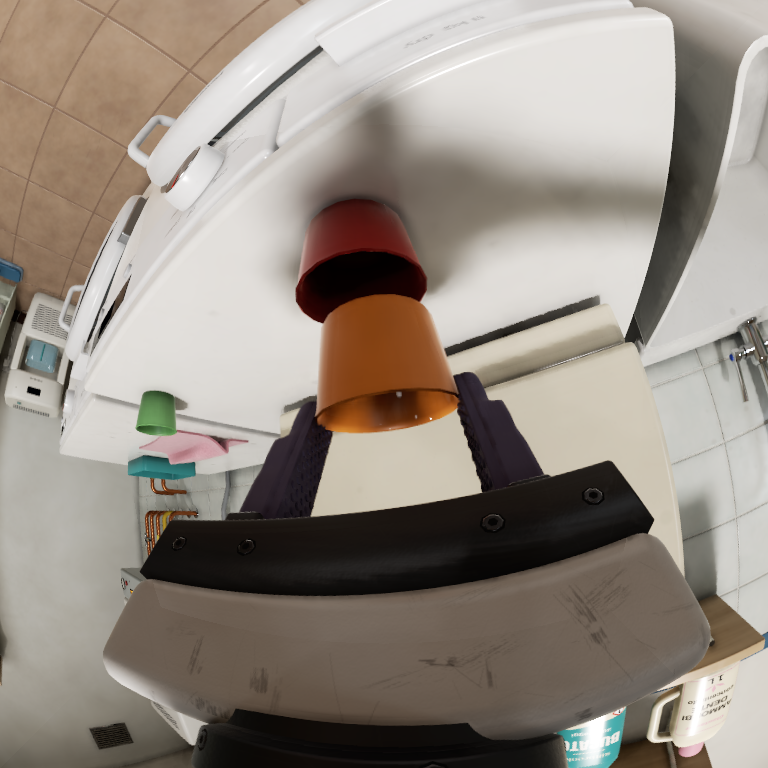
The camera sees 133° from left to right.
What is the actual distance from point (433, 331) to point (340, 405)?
0.192 feet

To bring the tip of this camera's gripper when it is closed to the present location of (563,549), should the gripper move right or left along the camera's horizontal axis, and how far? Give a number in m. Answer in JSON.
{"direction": "right", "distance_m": 0.027}

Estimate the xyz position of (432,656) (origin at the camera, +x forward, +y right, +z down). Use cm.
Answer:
(3.4, 0.7, 3.7)

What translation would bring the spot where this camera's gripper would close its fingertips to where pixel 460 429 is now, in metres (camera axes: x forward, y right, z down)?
(0.125, 0.063, 0.029)

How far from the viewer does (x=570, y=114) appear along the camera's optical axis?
0.10 m

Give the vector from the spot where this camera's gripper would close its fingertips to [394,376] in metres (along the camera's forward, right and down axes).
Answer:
(-0.037, 0.001, -0.013)

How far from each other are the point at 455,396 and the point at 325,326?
0.06 meters

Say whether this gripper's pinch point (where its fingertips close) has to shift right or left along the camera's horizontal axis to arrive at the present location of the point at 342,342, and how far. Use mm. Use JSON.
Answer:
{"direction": "left", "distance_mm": 19}

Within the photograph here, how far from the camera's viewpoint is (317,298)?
182mm

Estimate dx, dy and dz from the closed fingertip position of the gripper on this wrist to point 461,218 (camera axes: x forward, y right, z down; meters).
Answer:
(0.022, 0.043, -0.107)

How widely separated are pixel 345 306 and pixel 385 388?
1.70 inches

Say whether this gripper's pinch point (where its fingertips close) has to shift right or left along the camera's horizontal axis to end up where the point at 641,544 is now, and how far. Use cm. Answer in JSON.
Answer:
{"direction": "right", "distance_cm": 4.0}

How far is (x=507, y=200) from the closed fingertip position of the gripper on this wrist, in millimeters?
135

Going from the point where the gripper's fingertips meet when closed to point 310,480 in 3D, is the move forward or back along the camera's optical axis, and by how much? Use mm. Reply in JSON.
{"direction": "back", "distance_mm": 35}

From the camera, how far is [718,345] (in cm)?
41.0

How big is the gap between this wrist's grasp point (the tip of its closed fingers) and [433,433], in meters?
0.15

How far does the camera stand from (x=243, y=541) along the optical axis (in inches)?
2.44

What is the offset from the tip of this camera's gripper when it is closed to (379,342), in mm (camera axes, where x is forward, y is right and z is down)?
(-31, -4, -26)

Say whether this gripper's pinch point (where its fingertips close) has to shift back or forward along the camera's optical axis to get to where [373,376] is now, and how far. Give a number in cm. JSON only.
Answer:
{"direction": "back", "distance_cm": 3.6}

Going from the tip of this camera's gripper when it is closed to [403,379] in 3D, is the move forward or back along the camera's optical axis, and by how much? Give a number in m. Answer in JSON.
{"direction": "back", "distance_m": 0.037}
